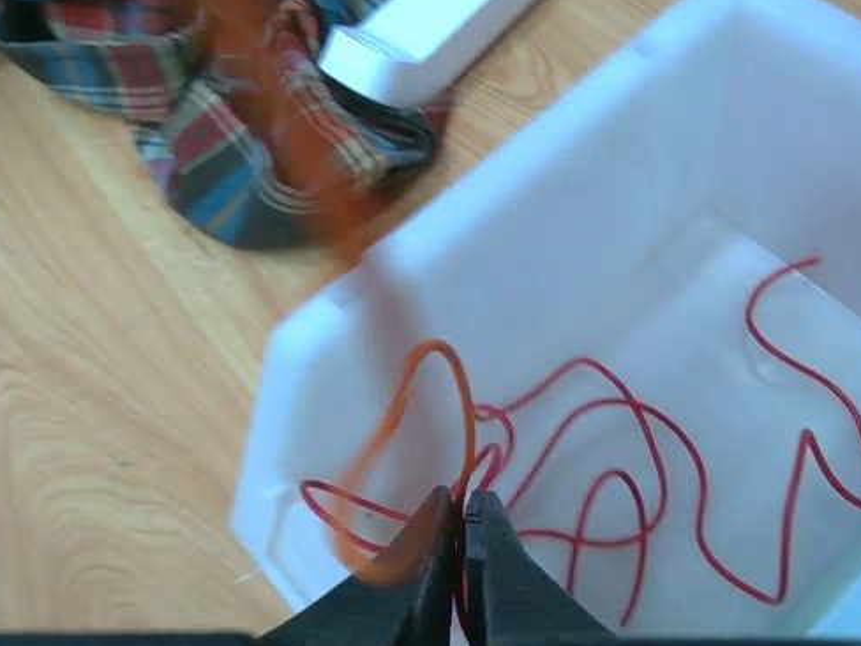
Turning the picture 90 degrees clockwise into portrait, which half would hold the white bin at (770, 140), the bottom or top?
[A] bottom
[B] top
A
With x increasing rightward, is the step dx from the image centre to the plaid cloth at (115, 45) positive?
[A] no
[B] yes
A
